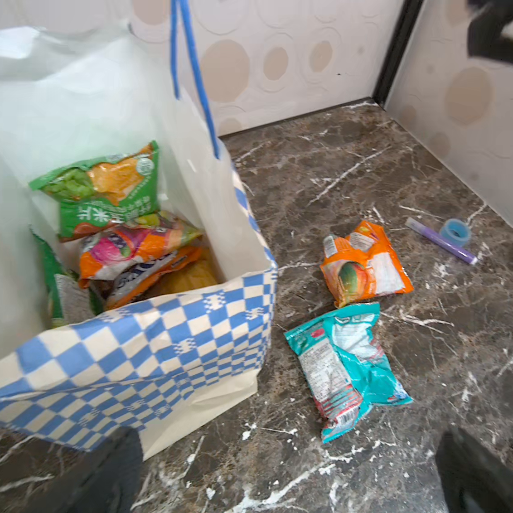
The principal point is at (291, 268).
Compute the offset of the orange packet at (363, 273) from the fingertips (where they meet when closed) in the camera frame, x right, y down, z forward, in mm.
105, -47, 336

